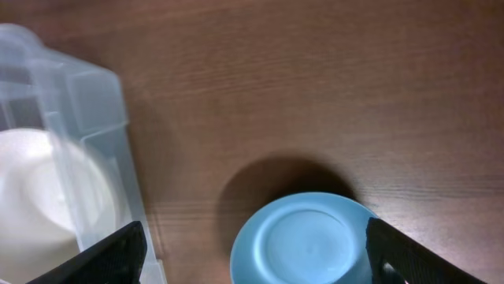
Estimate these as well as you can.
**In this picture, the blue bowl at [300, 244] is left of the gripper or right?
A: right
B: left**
A

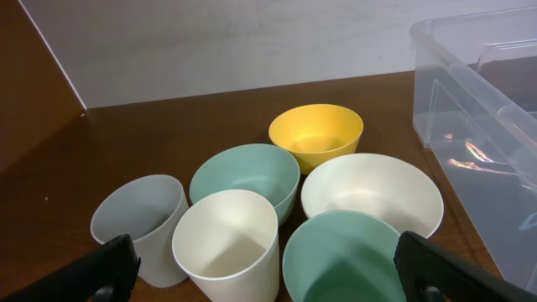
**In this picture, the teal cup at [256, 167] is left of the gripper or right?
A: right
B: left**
B

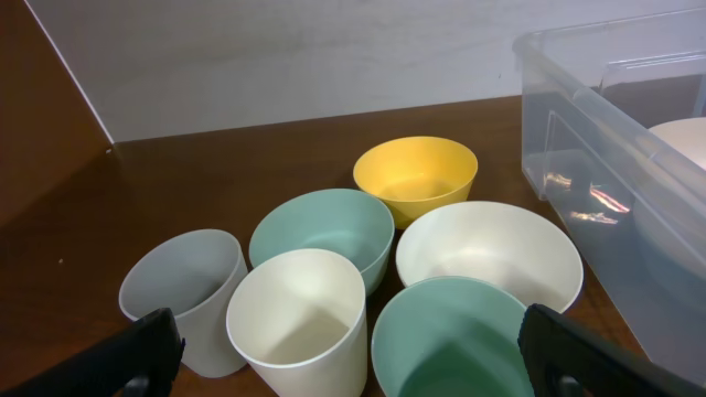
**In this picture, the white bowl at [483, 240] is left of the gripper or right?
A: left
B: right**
B

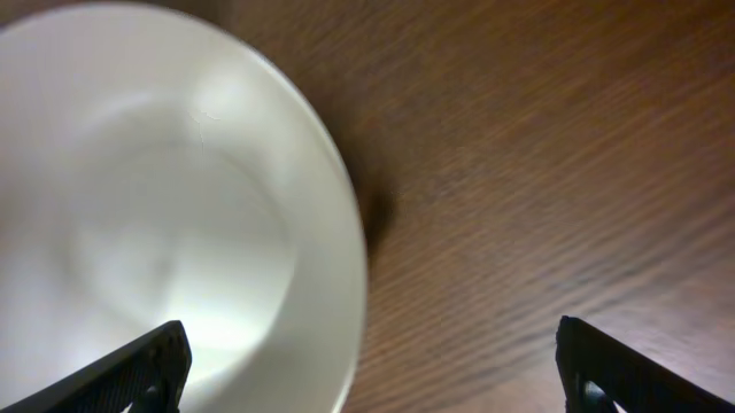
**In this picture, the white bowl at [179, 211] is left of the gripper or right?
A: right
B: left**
B

